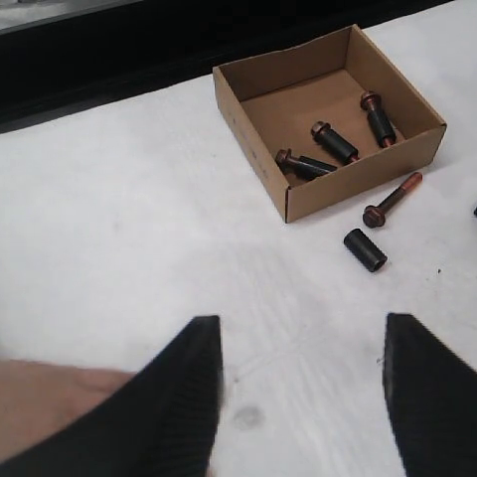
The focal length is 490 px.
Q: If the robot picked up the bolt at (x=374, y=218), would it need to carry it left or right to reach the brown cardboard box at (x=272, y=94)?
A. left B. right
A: A
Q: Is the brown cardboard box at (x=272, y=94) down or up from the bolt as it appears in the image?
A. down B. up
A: B
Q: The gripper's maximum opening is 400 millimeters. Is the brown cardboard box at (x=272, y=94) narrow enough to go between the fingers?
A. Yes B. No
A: A
